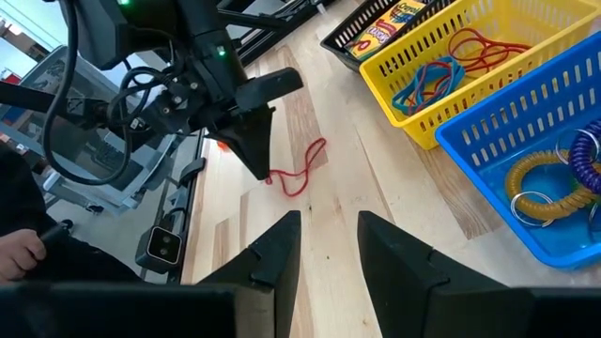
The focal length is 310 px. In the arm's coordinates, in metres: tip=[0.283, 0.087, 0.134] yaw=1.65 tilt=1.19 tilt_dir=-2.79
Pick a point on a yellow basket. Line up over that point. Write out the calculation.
Yellow basket: pixel (546, 23)
Going straight down, the gripper lands at: (446, 326)
Offset right in the image: about 0.152 m
Offset up in the image: about 0.198 m
Image right, in the arm's axes = (cos(yaw), sin(yaw)) = (cos(1.65), sin(1.65)) = (-0.079, 0.997)
Image up, in the arm's axes = (-sin(yaw), cos(yaw)) = (-0.997, -0.079)
Move = offset right * image right + offset up * image up = 0.152 * (-0.079, 0.997) + 0.198 * (-0.997, -0.079) = (-0.209, 0.136) m
Target = tip + move = (0.283, 0.087) + (-0.209, 0.136) = (0.074, 0.223) m
Length of the move = sqrt((-0.209)^2 + 0.136^2) = 0.249 m
Lined up before the move (within 0.02 m)? 0.249 >= 0.02, so no
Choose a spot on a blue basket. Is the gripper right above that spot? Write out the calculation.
Blue basket: pixel (512, 126)
Going straight down, the gripper lands at: (446, 326)
Offset right in the image: about 0.091 m
Offset up in the image: about 0.114 m
Image right, in the arm's axes = (cos(yaw), sin(yaw)) = (cos(1.65), sin(1.65)) = (-0.079, 0.997)
Image up, in the arm's axes = (-sin(yaw), cos(yaw)) = (-0.997, -0.079)
Move = offset right * image right + offset up * image up = 0.091 * (-0.079, 0.997) + 0.114 * (-0.997, -0.079) = (-0.121, 0.082) m
Target = tip + move = (0.283, 0.087) + (-0.121, 0.082) = (0.162, 0.169) m
Length of the move = sqrt((-0.121)^2 + 0.082^2) = 0.146 m
Lined up (within 0.02 m)? 0.146 >= 0.02, so no
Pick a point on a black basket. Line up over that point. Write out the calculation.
Black basket: pixel (353, 29)
Going straight down, the gripper lands at: (446, 326)
Offset right in the image: about 0.003 m
Offset up in the image: about 0.359 m
Image right, in the arm's axes = (cos(yaw), sin(yaw)) = (cos(1.65), sin(1.65)) = (-0.079, 0.997)
Image up, in the arm's axes = (-sin(yaw), cos(yaw)) = (-0.997, -0.079)
Move = offset right * image right + offset up * image up = 0.003 * (-0.079, 0.997) + 0.359 * (-0.997, -0.079) = (-0.358, -0.025) m
Target = tip + move = (0.283, 0.087) + (-0.358, -0.025) = (-0.075, 0.062) m
Length of the move = sqrt((-0.358)^2 + (-0.025)^2) = 0.359 m
Lined up before the move (within 0.02 m)? 0.359 >= 0.02, so no
